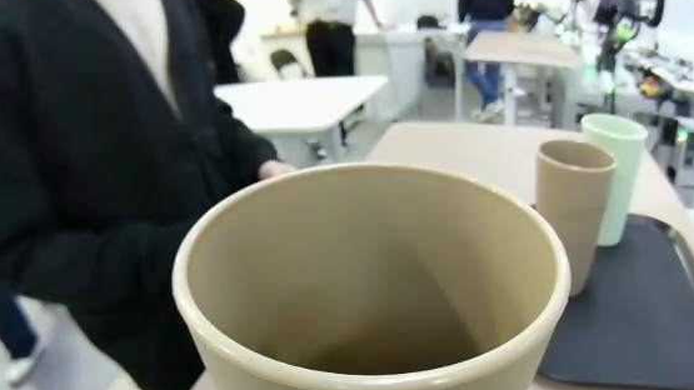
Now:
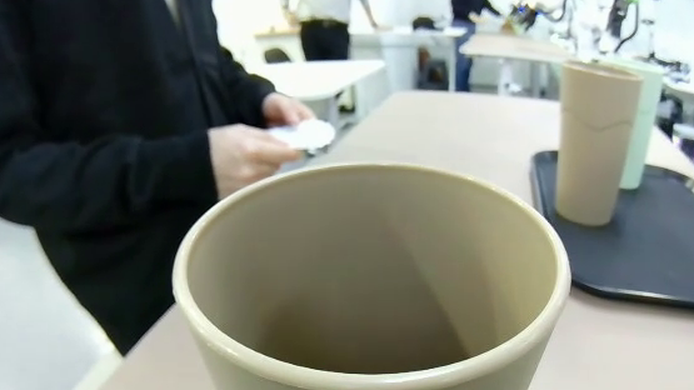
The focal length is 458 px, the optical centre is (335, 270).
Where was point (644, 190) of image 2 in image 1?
[624, 245]
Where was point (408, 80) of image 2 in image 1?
[415, 77]
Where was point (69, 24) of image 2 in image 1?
[69, 125]
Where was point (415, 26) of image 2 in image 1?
[419, 25]
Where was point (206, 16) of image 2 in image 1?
[202, 90]
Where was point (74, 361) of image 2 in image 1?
[98, 379]
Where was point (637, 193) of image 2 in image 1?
[616, 249]
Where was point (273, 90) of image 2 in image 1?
[270, 155]
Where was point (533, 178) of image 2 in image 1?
hidden
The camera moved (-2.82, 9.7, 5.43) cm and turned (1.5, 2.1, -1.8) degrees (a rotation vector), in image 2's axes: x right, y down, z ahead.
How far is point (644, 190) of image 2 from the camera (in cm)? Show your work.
Same point in image 1: (624, 245)
Lens distortion: too large to triangulate
Depth ≈ 49.6 cm
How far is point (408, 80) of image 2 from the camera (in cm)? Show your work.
Same point in image 1: (415, 77)
Lens distortion: too large to triangulate
Depth ≈ 433.4 cm
